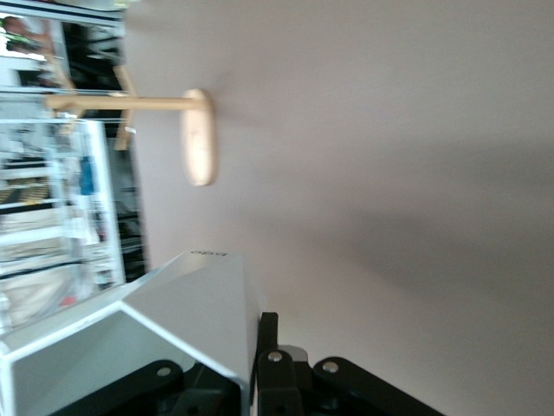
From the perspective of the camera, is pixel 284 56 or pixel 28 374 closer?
pixel 28 374

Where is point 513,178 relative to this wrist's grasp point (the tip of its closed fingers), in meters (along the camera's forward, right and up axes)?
(0.097, 0.195, 0.084)

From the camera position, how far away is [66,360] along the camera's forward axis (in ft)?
0.417

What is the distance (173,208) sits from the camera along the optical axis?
41.26 inches

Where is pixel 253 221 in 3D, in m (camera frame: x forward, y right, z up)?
(0.634, -0.049, -0.023)

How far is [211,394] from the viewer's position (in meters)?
0.091

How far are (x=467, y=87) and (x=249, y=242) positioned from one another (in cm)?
47.1

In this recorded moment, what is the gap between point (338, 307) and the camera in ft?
1.531

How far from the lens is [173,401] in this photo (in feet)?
0.345

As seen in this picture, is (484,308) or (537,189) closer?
(537,189)

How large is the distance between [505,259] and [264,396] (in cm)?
26.7

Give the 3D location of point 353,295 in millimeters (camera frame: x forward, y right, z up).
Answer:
(438, 97, -113)

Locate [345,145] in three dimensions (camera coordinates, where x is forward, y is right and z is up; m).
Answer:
(0.406, 0.081, 0.078)

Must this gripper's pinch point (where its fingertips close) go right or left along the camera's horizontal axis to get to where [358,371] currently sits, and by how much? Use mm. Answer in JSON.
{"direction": "right", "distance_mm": 37}

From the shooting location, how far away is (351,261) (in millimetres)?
431

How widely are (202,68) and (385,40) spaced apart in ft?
1.554

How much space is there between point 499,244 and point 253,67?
44.0 centimetres

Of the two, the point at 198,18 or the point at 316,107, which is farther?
the point at 198,18

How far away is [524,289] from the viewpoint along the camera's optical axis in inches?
10.52

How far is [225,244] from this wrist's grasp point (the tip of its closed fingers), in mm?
607

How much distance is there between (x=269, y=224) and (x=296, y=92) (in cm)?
22.8

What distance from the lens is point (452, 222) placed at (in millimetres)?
308

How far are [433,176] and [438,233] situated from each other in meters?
0.055

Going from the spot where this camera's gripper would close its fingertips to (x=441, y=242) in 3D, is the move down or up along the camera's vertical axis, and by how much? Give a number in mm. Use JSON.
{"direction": "up", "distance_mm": 28}

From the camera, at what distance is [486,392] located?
30.8 cm

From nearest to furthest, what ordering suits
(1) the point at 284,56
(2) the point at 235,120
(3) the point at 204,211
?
1. (1) the point at 284,56
2. (2) the point at 235,120
3. (3) the point at 204,211

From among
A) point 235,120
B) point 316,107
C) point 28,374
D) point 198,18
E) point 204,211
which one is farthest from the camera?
point 204,211
